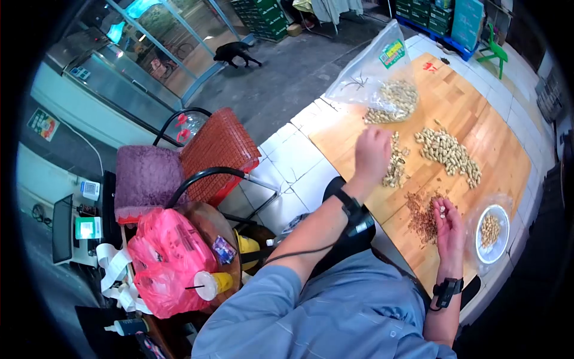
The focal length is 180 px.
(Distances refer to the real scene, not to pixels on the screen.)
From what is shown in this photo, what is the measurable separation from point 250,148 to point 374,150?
63.2 cm

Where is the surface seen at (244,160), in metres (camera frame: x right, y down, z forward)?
(-0.248, -0.086, 0.841)

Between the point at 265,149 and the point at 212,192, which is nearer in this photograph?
the point at 212,192

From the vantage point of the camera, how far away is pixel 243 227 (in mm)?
1255

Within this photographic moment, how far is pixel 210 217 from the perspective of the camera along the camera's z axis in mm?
659

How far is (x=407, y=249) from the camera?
0.45 metres

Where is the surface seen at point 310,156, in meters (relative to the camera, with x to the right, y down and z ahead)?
(0.089, -0.149, 1.248)

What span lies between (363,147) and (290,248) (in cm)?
27.1

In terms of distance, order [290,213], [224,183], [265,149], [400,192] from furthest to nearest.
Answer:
[265,149]
[290,213]
[224,183]
[400,192]

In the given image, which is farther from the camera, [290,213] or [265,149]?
[265,149]

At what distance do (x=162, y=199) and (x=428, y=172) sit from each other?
1129mm

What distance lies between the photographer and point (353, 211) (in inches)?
14.87

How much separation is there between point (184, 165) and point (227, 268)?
76.4cm

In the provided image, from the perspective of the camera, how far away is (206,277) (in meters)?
0.47

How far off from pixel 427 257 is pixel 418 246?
0.05 metres

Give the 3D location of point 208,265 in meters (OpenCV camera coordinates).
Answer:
(-0.319, 0.314, 0.550)

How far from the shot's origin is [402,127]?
546 millimetres

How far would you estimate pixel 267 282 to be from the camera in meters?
0.26

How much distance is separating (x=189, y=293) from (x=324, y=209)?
55.6 cm

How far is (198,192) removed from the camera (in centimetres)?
90.2

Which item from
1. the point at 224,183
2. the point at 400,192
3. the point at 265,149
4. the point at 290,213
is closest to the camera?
the point at 400,192

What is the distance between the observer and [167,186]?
0.81 metres
